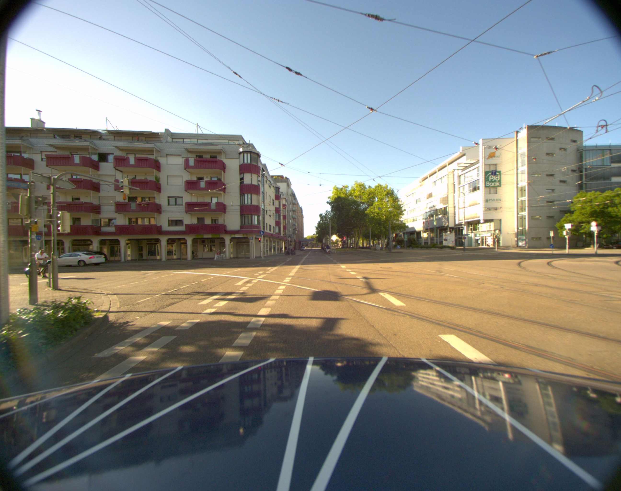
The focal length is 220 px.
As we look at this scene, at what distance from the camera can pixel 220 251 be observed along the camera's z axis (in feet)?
98.2

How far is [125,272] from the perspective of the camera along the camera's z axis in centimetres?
1647

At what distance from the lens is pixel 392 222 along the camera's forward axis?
4889 cm

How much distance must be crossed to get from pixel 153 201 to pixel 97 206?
6564 mm

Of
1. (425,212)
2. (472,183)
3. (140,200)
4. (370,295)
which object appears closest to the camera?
(370,295)

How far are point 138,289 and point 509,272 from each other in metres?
19.4

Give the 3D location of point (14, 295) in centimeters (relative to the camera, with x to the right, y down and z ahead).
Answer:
(-1160, 184, 852)

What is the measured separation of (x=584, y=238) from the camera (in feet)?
150

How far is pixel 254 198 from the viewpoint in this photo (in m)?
29.4

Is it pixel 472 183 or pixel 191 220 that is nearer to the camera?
pixel 191 220

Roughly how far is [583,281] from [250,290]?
45.4 ft

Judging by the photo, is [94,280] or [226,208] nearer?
[94,280]

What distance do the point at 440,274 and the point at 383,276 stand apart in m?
3.15

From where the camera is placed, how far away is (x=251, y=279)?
36.2 ft

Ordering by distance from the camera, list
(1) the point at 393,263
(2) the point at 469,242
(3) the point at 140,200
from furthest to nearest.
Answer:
(2) the point at 469,242
(3) the point at 140,200
(1) the point at 393,263

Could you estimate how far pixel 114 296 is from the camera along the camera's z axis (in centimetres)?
840

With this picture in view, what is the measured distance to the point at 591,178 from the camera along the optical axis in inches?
1790

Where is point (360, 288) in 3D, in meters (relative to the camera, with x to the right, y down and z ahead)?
(2.01, 1.65, 9.03)

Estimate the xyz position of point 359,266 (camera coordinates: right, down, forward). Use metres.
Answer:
(3.99, 1.54, 18.15)

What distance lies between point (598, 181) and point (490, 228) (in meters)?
20.7

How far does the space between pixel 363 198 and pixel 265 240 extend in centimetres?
3953

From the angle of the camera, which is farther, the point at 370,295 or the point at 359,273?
the point at 359,273

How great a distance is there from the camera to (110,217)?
28125 millimetres
